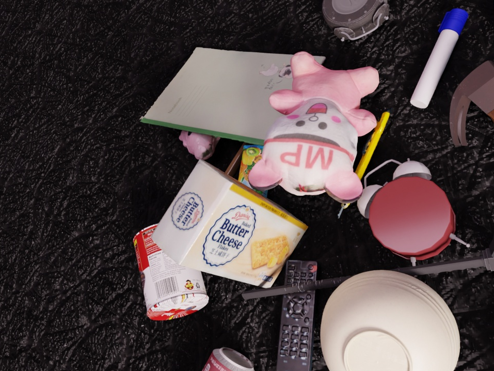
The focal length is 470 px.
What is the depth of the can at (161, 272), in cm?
68.4
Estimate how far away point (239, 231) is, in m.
0.548
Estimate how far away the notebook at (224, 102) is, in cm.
73.8
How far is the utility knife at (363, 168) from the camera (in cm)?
61.7
